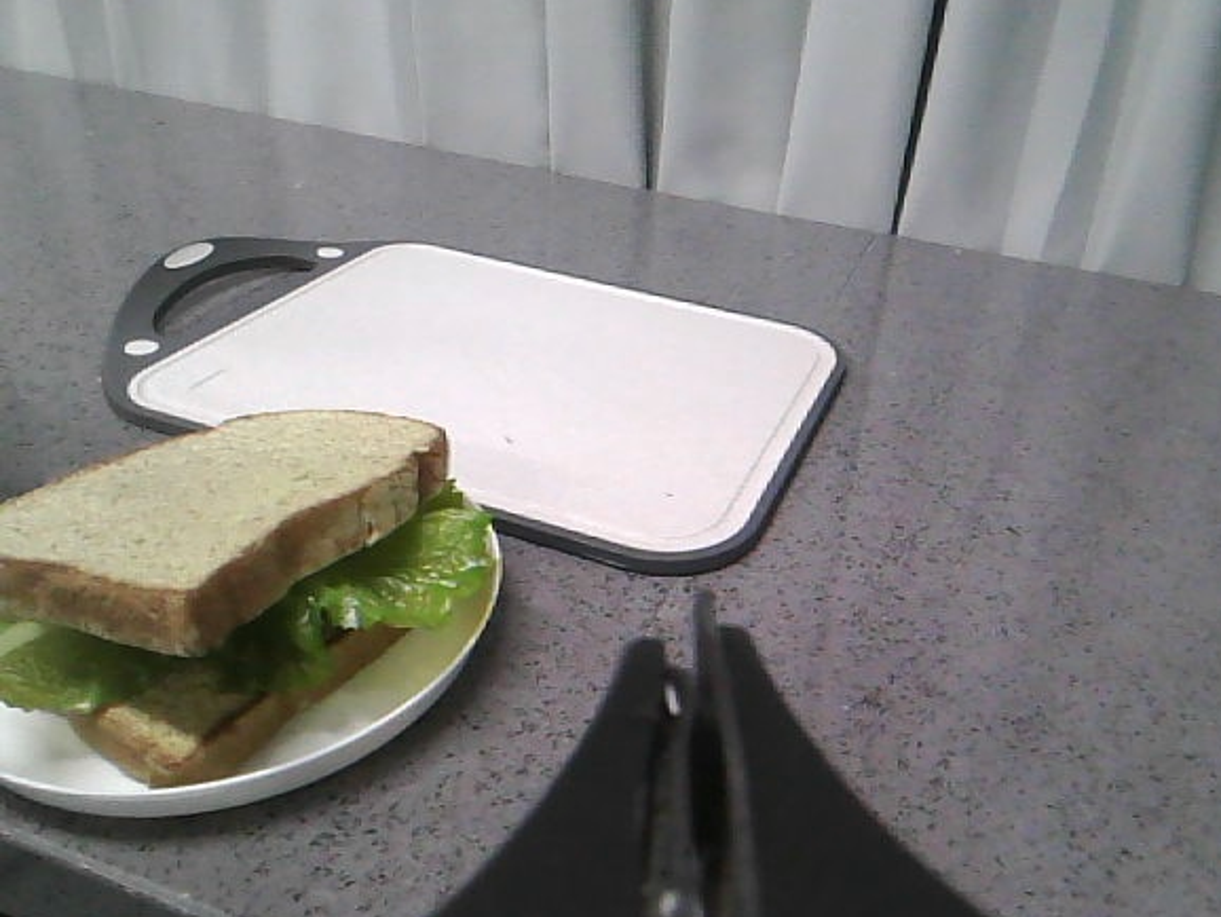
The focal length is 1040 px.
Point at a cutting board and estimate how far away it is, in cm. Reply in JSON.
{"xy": [630, 427], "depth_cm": 49.6}
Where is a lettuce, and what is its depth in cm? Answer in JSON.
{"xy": [410, 579], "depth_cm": 32.9}
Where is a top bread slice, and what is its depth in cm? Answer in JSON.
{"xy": [165, 544], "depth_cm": 29.2}
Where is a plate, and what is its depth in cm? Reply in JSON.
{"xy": [49, 765], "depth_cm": 30.6}
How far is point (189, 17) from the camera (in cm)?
88.1
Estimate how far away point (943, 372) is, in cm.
58.6
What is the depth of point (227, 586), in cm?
27.8
